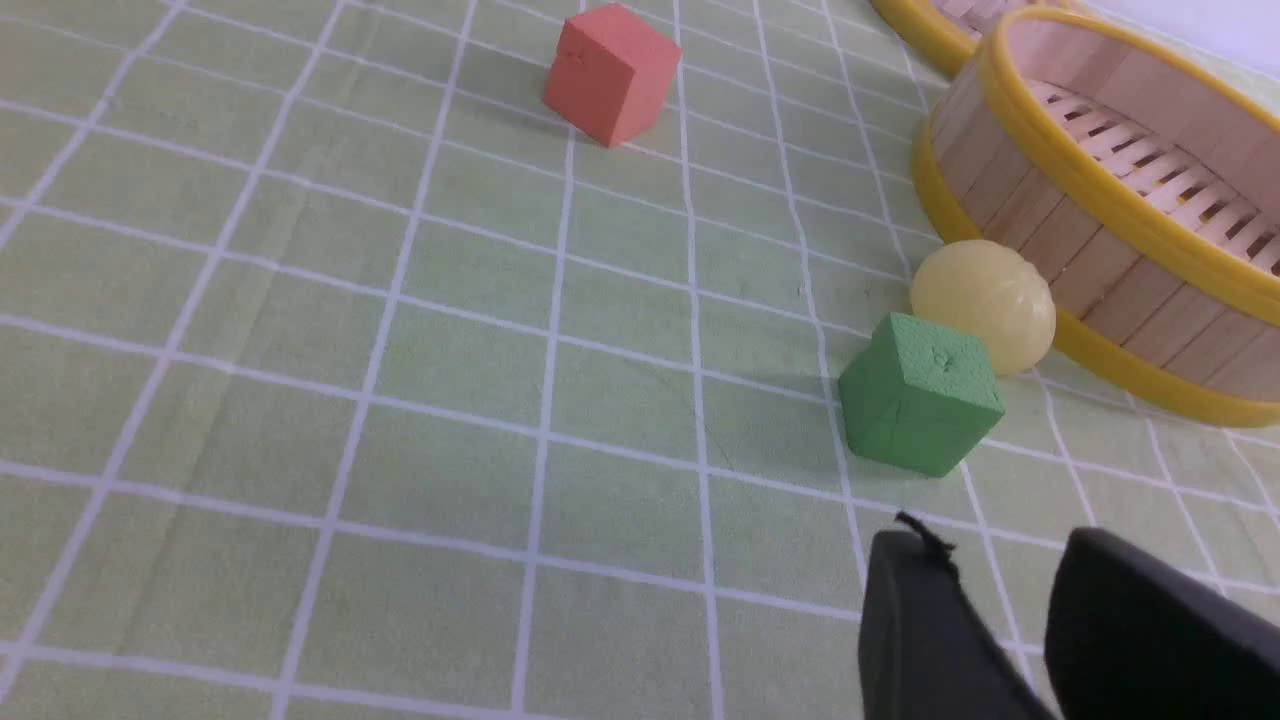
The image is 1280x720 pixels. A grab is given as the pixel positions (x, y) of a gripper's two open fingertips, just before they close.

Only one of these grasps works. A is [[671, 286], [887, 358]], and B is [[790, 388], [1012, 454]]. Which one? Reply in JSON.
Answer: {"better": "B", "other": "finger_hits_object"}

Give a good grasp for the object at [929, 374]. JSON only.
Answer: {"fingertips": [[789, 372], [1009, 456]]}

